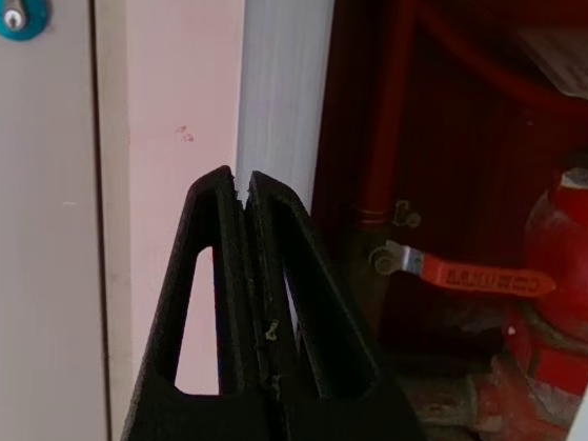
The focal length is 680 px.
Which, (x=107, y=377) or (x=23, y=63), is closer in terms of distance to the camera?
(x=23, y=63)

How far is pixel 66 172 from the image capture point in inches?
22.36

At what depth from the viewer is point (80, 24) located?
19.95 inches

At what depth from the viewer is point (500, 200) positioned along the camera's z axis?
1.607ft

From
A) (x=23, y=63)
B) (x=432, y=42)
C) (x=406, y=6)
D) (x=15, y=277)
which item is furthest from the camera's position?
(x=15, y=277)

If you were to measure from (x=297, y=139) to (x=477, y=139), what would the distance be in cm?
20.2

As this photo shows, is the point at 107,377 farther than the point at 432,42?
Yes

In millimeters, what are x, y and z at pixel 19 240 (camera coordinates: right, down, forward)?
(-251, 18, 596)

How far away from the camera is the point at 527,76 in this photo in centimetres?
45.0

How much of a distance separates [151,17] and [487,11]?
229mm

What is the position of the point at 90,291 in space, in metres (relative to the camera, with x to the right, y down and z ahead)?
(-0.192, 0.067, 0.627)

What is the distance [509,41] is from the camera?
18.24 inches

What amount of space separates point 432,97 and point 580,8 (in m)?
0.103

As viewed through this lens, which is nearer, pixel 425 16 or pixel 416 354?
pixel 425 16

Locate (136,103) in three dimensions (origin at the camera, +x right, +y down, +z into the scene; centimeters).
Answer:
(-12.4, -9.2, 52.5)

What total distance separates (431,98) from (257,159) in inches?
7.41

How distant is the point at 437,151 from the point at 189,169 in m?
0.194

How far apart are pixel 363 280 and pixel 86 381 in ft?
1.176

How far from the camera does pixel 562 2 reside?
1.490 feet

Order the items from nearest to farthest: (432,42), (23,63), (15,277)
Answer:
(432,42)
(23,63)
(15,277)

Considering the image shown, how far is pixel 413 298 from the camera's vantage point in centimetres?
52.9

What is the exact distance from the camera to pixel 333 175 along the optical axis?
1.478 ft

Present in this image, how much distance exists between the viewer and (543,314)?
18.28 inches
